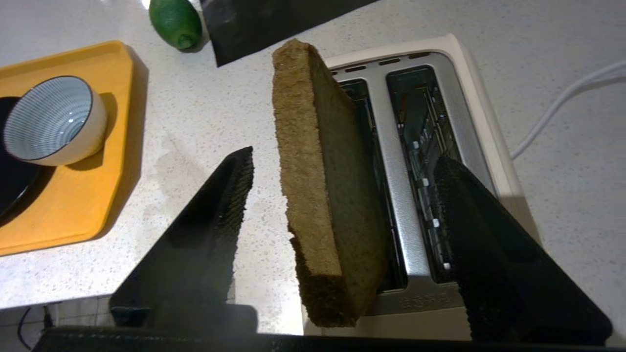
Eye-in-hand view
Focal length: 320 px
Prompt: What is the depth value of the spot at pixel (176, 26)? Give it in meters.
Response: Roughly 0.433 m.

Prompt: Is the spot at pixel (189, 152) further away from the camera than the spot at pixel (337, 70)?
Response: Yes.

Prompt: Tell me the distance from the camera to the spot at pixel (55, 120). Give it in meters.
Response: About 0.424 m.

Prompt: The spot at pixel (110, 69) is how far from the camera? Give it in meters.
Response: 0.481 m, roughly.

